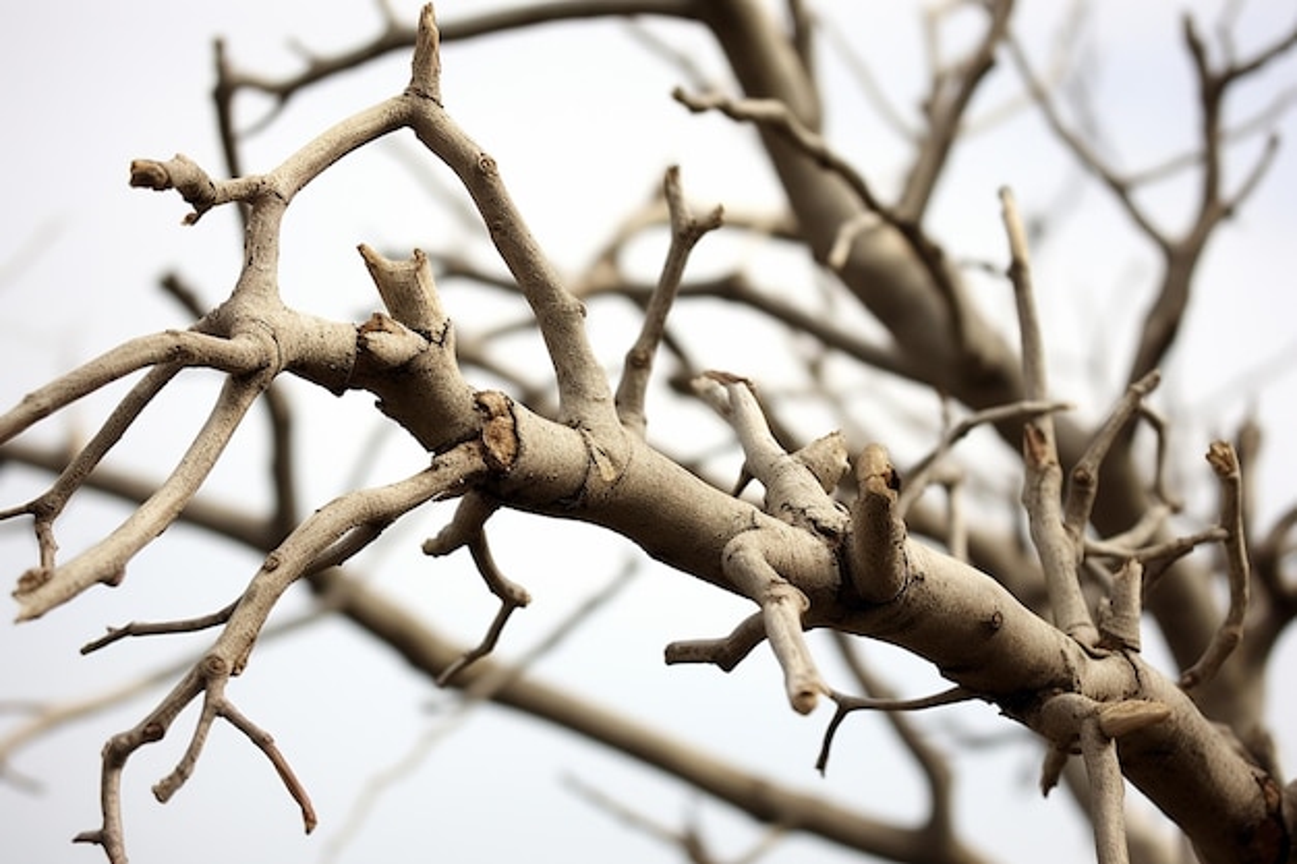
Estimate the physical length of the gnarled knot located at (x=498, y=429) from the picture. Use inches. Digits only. 1.1
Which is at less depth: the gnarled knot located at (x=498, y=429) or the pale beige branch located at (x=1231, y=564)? gnarled knot
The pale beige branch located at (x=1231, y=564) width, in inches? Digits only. 0.4
